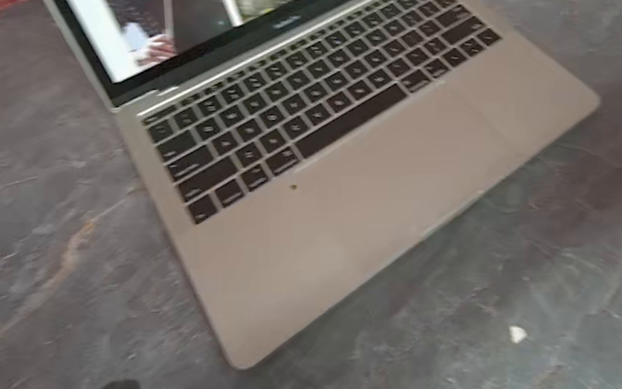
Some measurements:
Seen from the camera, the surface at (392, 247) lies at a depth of 32 centimetres.
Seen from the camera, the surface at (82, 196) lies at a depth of 38 centimetres.
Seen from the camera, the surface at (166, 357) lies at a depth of 31 centimetres.
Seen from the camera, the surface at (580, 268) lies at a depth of 30 centimetres.
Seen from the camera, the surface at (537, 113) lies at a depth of 35 centimetres.
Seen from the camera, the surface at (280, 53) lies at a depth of 41 centimetres.
